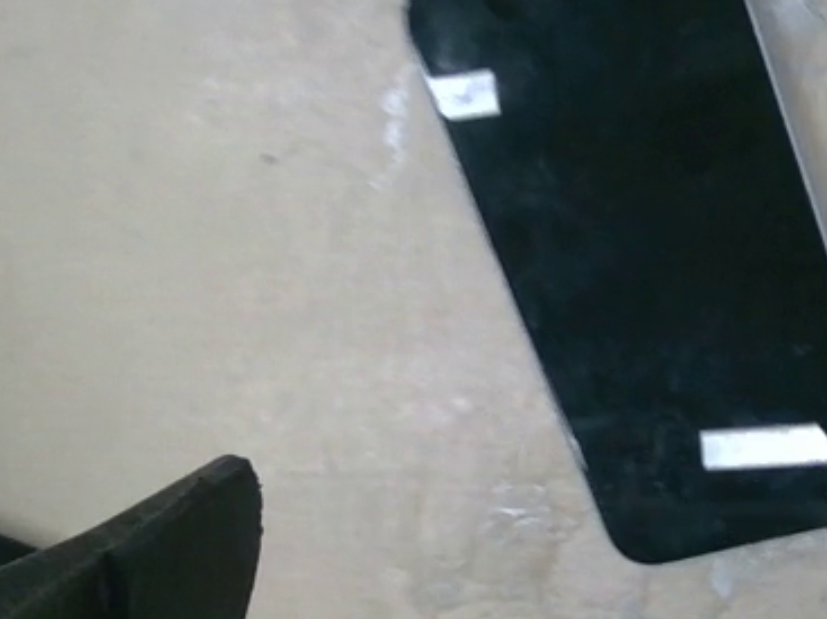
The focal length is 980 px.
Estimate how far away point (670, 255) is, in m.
0.212
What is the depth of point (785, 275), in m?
0.207
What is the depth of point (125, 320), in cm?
26.4
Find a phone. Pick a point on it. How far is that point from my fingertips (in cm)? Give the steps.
Where the fingertips would meet: at (544, 476), depth ≈ 15.0 cm
Phone: at (587, 39), depth ≈ 20.3 cm
Forward = object depth - fingertip depth = 20.3 - 15.0 = 5.3 cm
Right of the fingertips ≈ 0.8 cm
Down from the fingertips ≈ -8.5 cm
Distance = √(forward² + right² + down²) = √(5.3² + 0.8² + (-8.5)²) = 10.0 cm
